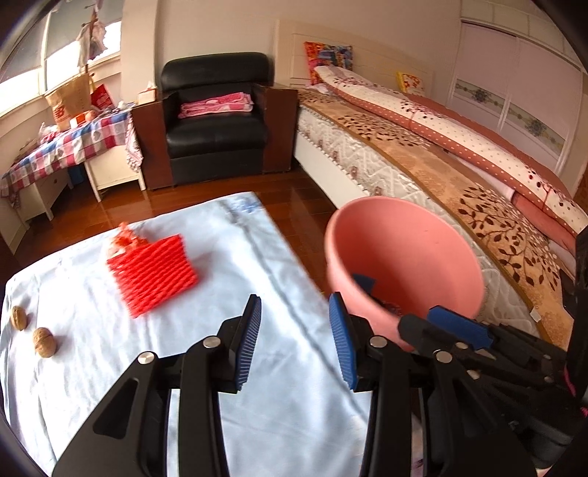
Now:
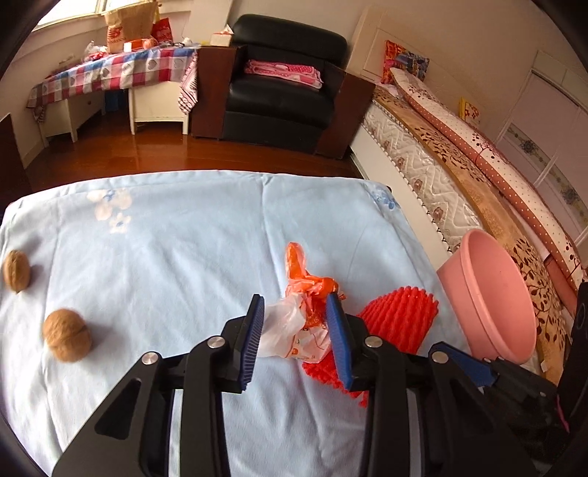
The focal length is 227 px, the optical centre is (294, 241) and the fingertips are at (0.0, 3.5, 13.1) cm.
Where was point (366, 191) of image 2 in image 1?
[223, 205]
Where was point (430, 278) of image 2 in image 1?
[281, 264]
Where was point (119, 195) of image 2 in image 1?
[65, 259]
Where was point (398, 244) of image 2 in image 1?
[245, 243]
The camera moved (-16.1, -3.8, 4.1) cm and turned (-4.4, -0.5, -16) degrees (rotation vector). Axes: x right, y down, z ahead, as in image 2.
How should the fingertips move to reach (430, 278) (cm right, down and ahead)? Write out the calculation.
Match in image 1: (281, 264)
Lens distortion: too large to triangulate
Estimated depth ≈ 21.1 cm
Right of the camera ≈ 14.7 cm
Down from the camera ≈ 3.9 cm
From the fingertips = (right, down, depth) - fingertips = (14.7, 3.9, 21.1) - (0.0, 3.5, 13.1) = (14.7, 0.4, 8.0) cm
Would the fingertips close on that exact spot? no
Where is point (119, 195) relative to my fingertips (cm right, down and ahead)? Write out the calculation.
Match in image 1: (65, 259)
Lens distortion: too large to triangulate
Estimated depth ≈ 15.1 cm
Right of the camera ≈ -15.4 cm
Down from the camera ≈ -4.1 cm
From the fingertips = (right, down, depth) - fingertips = (-15.4, -4.1, 15.1) - (0.0, 3.5, 13.1) = (-15.4, -7.6, 2.0) cm
Would the fingertips close on that exact spot? no
